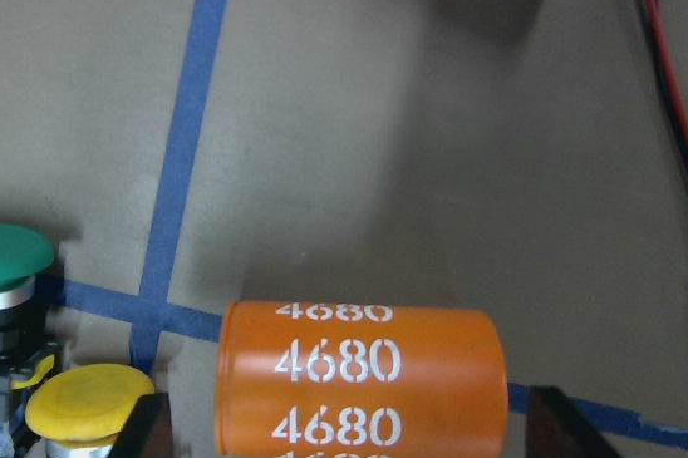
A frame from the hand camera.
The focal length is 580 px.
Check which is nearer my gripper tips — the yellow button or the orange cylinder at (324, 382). orange cylinder
